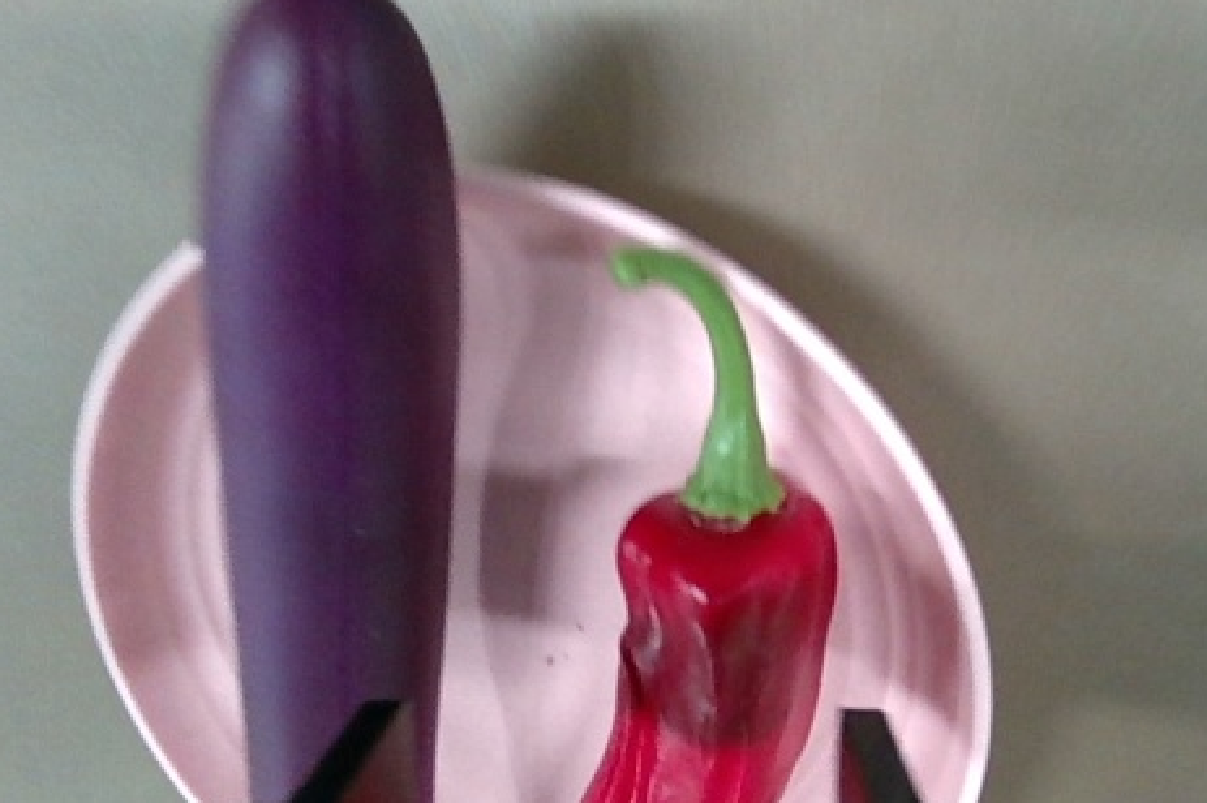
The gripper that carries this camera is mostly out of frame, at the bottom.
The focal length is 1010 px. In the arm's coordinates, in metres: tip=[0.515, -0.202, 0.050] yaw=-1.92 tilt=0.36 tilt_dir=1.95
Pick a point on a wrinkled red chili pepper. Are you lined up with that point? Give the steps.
Wrinkled red chili pepper: pixel (702, 741)
Where the gripper would land: (649, 735)
Error right in the image ~ 0.010 m
Error up in the image ~ 0.002 m
Image right, in the arm's axes = (cos(yaw), sin(yaw)) = (cos(-1.92), sin(-1.92)) = (-0.342, -0.940)
Image up, in the arm's axes = (-sin(yaw), cos(yaw)) = (0.940, -0.342)
Move = error right * image right + error up * image up = 0.010 * (-0.342, -0.940) + 0.002 * (0.940, -0.342) = (-0.002, -0.010) m
Target = tip + move = (0.515, -0.202) + (-0.002, -0.010) = (0.513, -0.212) m
Distance to move = sqrt((-0.002)**2 + (-0.010)**2) = 0.010 m
Lined up (within 0.02 m)? 0.010 < 0.02, so yes
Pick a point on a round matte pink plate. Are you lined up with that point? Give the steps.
Round matte pink plate: pixel (900, 554)
Where the gripper would land: (649, 735)
Error right in the image ~ 0.040 m
Error up in the image ~ 0.030 m
Image right, in the arm's axes = (cos(yaw), sin(yaw)) = (cos(-1.92), sin(-1.92)) = (-0.342, -0.940)
Image up, in the arm's axes = (-sin(yaw), cos(yaw)) = (0.940, -0.342)
Move = error right * image right + error up * image up = 0.040 * (-0.342, -0.940) + 0.030 * (0.940, -0.342) = (0.015, -0.048) m
Target = tip + move = (0.515, -0.202) + (0.015, -0.048) = (0.530, -0.250) m
Distance to move = sqrt(0.015**2 + (-0.048)**2) = 0.050 m
Lined up (within 0.02 m)? 0.050 >= 0.02, so no
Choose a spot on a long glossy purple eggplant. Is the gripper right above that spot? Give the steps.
Long glossy purple eggplant: pixel (327, 426)
Where the gripper would land: (649, 735)
Error right in the image ~ -0.041 m
Error up in the image ~ 0.062 m
Image right, in the arm's axes = (cos(yaw), sin(yaw)) = (cos(-1.92), sin(-1.92)) = (-0.342, -0.940)
Image up, in the arm's axes = (-sin(yaw), cos(yaw)) = (0.940, -0.342)
Move = error right * image right + error up * image up = -0.041 * (-0.342, -0.940) + 0.062 * (0.940, -0.342) = (0.072, 0.017) m
Target = tip + move = (0.515, -0.202) + (0.072, 0.017) = (0.587, -0.185) m
Distance to move = sqrt(0.072**2 + 0.017**2) = 0.074 m
Lined up (within 0.02 m)? 0.074 >= 0.02, so no
